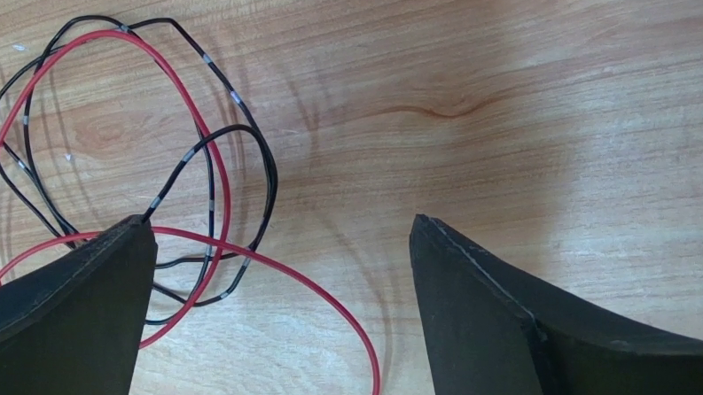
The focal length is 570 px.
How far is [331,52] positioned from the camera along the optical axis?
0.16 metres

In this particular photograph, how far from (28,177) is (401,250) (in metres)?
0.13

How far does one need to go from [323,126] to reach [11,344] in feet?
0.35

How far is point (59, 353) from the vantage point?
0.279 ft

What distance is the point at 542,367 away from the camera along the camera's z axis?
3.04 inches

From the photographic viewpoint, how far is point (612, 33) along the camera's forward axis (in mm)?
144

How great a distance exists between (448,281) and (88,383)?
0.07 meters

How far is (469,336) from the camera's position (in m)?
0.11

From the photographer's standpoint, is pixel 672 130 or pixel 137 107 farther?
pixel 137 107

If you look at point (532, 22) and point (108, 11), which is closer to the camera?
point (532, 22)

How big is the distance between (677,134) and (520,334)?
89mm

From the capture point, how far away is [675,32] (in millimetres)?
142

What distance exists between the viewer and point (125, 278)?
0.12 meters

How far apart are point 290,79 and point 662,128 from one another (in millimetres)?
95

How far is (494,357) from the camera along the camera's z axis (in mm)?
95

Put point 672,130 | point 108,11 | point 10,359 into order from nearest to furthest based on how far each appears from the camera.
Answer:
point 10,359
point 672,130
point 108,11

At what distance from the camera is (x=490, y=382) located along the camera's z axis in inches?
3.78

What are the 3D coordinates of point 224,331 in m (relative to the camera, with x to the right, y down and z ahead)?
(-0.040, 0.042, 0.180)

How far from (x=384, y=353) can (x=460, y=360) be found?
0.06 m

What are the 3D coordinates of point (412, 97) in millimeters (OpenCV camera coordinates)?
(16, -27, 156)

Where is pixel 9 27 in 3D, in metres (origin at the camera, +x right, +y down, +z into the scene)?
(-0.114, -0.057, 0.175)

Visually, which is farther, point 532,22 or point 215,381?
point 215,381

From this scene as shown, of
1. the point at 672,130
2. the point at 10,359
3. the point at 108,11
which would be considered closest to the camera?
the point at 10,359
